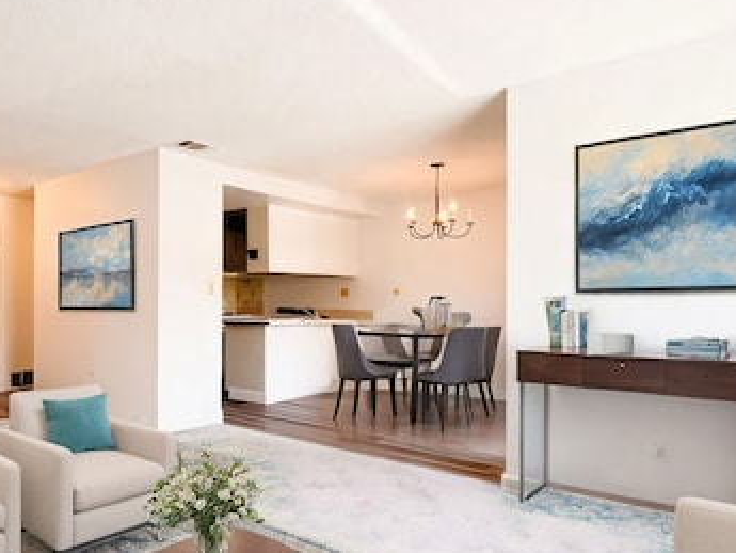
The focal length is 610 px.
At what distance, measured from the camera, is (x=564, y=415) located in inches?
167

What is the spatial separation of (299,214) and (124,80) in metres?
4.23

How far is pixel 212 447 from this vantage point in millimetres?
4828

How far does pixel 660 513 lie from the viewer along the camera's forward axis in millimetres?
3804

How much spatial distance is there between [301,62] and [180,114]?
128 centimetres

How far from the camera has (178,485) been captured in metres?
1.64

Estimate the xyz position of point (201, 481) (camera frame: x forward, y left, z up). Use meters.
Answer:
(1.65, 0.47, -0.58)

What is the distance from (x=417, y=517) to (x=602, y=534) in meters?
0.92

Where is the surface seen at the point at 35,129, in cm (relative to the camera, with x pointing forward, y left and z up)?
(450, 265, 118)

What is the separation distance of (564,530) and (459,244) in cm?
499

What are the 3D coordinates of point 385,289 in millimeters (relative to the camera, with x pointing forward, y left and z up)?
(8740, -163, -186)

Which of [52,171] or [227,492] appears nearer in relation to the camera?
[227,492]

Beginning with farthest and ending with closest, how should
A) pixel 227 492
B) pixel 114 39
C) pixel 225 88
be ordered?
pixel 225 88
pixel 114 39
pixel 227 492

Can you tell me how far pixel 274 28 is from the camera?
312 centimetres

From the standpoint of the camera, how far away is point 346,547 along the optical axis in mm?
2993

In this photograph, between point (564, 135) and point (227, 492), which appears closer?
point (227, 492)

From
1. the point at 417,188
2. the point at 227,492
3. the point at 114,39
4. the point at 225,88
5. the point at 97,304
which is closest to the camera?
the point at 227,492

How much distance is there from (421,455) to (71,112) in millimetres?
3660

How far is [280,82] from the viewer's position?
12.7 feet

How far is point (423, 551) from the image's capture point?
3.03 metres

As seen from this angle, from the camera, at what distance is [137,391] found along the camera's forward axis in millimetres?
5352

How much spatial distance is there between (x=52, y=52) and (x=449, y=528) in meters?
3.37

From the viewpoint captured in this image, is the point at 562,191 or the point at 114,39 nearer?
the point at 114,39
